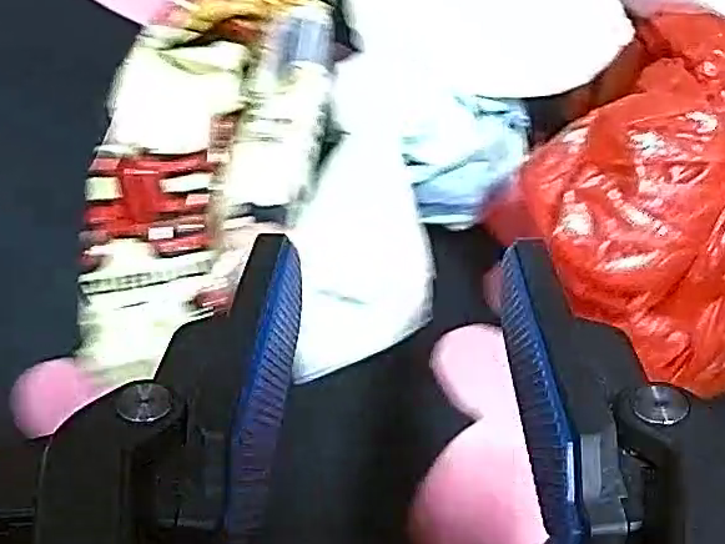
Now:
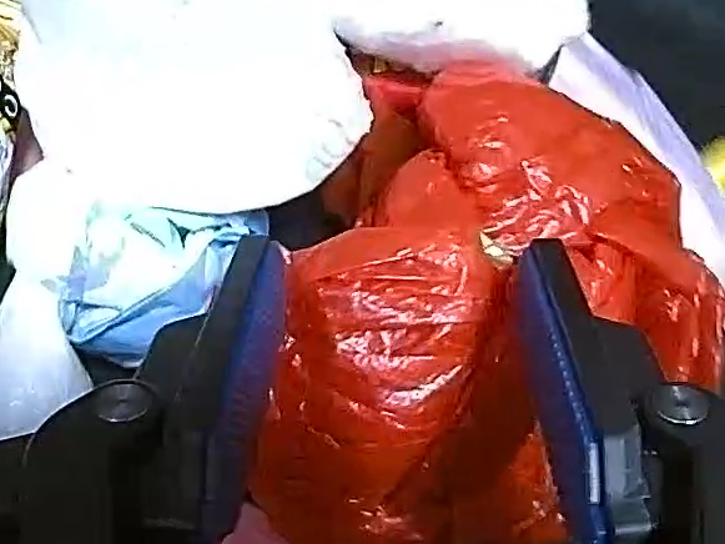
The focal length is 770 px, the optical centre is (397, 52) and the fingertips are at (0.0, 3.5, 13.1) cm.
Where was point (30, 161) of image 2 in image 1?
[346, 53]
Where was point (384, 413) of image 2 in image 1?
[668, 227]
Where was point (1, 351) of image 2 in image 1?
[334, 198]
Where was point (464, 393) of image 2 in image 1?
[720, 219]
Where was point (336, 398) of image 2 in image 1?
[634, 214]
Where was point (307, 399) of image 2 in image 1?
[608, 214]
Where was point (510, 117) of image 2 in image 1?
[724, 36]
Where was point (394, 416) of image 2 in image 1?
[675, 230]
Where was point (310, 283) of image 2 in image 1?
[617, 129]
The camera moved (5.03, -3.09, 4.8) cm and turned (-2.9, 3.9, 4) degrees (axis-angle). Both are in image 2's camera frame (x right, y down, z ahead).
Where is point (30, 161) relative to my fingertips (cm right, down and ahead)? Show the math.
In image 1: (346, 53)
Lens distortion: too large to triangulate
Estimated depth ≈ 14.7 cm
Right of the camera ≈ -7.7 cm
Down from the camera ≈ 2.3 cm
From the fingertips = (right, down, depth) − fingertips = (-7.7, 2.3, 14.7) − (0.0, 3.5, 13.1) = (-7.7, -1.2, 1.6) cm
Between the fingers? no
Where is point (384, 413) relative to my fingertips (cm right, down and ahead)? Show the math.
In image 1: (668, 227)
Lens distortion: noticeable, but triangulation still works here
Corrected for the turn = (668, 227) rotated by (2.9, -3.9, -4) degrees = (618, 166)
Shift in y = 166 − 413 = -247 px
Pixels from centre = 166 − 52 = 114 px
Depth = (focal length × move down − pixels from centre × move ahead) / shift = (770 × (-3.09) − 114 × 4.8) / (-247) = (-2379.3 − 547.2) / (-247) = -2926.5 / (-247) = 11.8 cm
Right of the camera ≈ -0.2 cm
Down from the camera ≈ 6.0 cm
From the fingertips = (right, down, depth) − fingertips = (-0.2, 6.0, 11.8) − (0.0, 3.5, 13.1) = (-0.2, 2.5, -1.3) cm
Between the fingers? no
